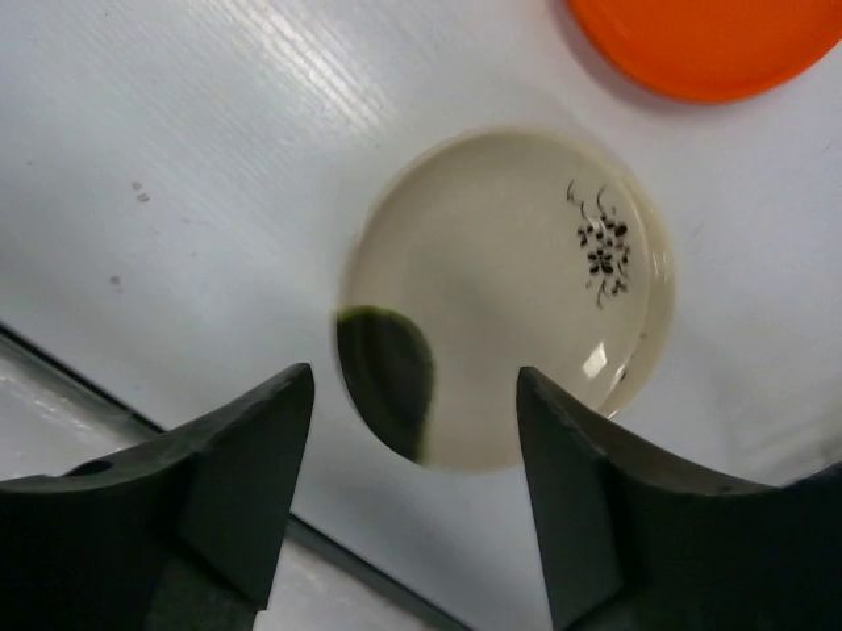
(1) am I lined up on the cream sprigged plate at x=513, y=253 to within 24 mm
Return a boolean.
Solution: False
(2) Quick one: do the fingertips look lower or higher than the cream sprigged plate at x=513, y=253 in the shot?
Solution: The fingertips are lower in the shot.
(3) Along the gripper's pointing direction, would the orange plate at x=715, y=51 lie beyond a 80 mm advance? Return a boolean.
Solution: True
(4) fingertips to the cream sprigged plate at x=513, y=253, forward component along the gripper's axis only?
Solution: 0.095 m from the fingertips.
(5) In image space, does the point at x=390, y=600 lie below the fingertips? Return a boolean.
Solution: True.
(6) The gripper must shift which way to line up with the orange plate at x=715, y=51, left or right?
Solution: I'm going with right.
